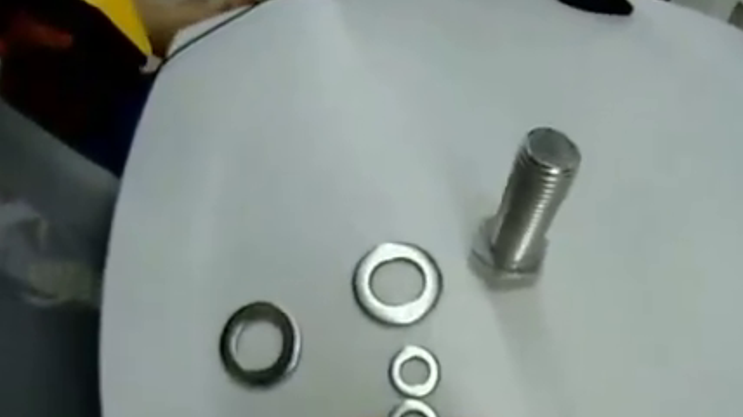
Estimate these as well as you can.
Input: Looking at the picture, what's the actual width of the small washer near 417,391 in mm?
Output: about 19 millimetres
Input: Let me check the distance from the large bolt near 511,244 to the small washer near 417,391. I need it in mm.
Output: about 64 millimetres
